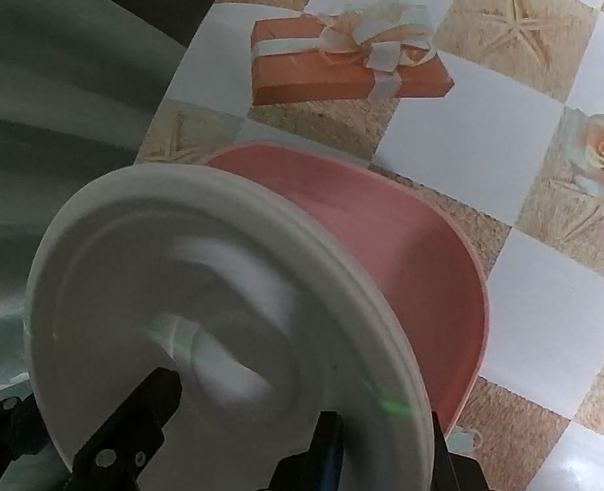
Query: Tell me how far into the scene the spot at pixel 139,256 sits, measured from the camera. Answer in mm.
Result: 127 millimetres.
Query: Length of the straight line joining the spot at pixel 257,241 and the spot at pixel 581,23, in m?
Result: My estimate is 0.164 metres.
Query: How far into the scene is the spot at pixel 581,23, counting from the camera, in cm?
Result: Approximately 12.5 centimetres.
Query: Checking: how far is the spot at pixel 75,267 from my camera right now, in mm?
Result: I'd estimate 123 millimetres.
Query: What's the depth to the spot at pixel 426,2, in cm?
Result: Roughly 15.1 centimetres.
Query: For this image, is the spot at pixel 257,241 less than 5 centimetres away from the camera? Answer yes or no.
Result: no
